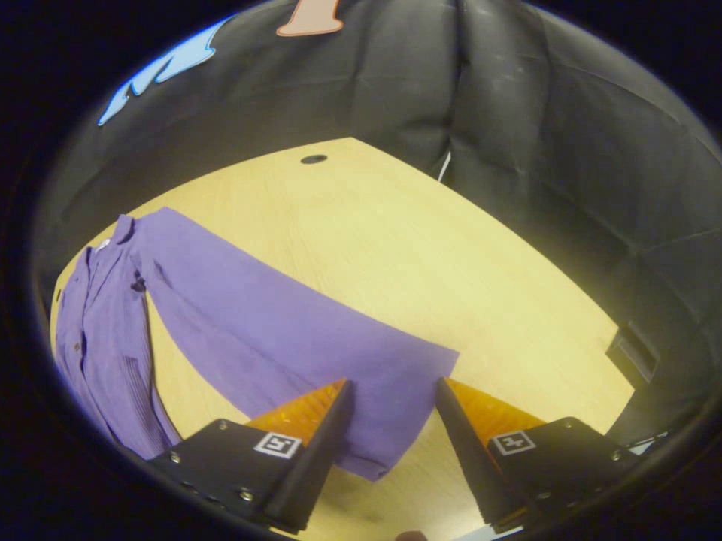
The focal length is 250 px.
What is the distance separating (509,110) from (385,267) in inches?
17.21

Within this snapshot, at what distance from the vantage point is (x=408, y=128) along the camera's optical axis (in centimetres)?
46.4

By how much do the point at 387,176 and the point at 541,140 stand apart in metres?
0.313

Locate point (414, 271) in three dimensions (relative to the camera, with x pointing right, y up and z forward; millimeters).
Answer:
(45, -1, 204)

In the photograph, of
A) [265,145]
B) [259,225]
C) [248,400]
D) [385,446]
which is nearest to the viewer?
[385,446]

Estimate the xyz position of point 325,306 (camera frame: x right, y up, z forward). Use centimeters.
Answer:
(-2.8, -3.2, 18.3)

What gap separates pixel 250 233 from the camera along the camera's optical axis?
24.8 cm

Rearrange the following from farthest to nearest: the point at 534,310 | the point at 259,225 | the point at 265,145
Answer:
the point at 265,145
the point at 259,225
the point at 534,310

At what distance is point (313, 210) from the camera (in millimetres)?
270

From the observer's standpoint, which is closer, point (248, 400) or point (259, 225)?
point (248, 400)

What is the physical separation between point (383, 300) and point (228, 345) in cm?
13.1

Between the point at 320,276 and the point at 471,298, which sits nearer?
the point at 471,298

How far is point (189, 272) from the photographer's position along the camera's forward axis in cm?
21.6

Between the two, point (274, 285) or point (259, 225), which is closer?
point (274, 285)

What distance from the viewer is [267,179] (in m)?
0.342

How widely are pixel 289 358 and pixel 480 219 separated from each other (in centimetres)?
25.6

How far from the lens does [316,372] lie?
14.7 cm

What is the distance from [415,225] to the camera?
24.7cm

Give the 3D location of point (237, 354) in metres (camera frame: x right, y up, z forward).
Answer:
(-0.096, -0.069, 0.155)

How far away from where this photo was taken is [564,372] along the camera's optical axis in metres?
0.124

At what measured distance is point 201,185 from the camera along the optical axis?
1.200 feet

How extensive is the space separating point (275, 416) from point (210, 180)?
1.572 feet

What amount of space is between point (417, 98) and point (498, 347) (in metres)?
0.564
